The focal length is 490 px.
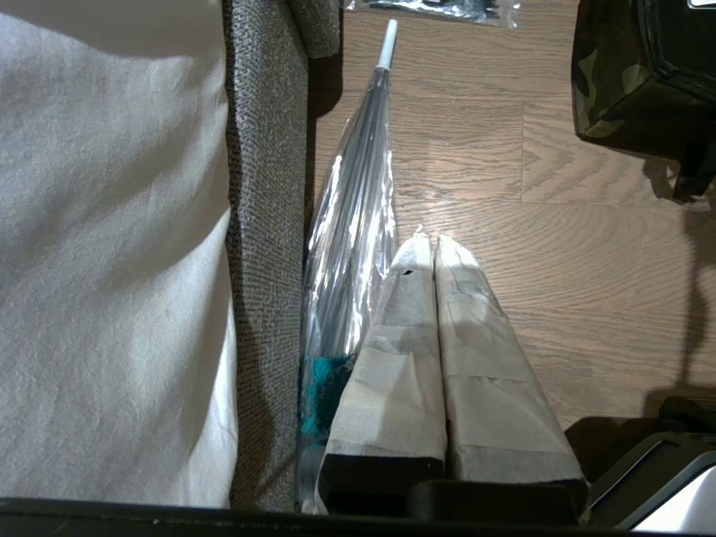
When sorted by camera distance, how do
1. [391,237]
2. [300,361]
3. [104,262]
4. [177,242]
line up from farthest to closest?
[391,237] > [300,361] > [177,242] > [104,262]

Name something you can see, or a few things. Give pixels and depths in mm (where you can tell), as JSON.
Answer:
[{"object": "sofa", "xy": [265, 224], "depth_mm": 348}, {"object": "clear folded umbrella", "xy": [355, 224]}]

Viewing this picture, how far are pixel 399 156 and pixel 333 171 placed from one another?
0.285 ft

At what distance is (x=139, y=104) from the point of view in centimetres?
18.5

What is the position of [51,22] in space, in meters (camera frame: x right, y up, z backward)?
(-0.090, 0.073, -0.148)

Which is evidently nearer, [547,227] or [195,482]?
[195,482]

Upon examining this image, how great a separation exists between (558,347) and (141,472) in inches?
20.62

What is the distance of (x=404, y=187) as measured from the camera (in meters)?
0.619

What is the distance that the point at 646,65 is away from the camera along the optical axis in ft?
1.462

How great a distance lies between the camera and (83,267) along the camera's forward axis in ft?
0.524

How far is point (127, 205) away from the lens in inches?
7.08

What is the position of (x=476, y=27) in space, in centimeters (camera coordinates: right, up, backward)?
(15.5, 31.4, -62.2)

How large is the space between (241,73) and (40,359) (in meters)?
0.219

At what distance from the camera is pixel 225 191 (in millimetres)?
280

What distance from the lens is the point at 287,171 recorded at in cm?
41.3

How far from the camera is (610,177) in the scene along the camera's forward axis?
1.952 ft

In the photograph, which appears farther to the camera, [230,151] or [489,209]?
[489,209]

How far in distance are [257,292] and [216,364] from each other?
0.086 metres
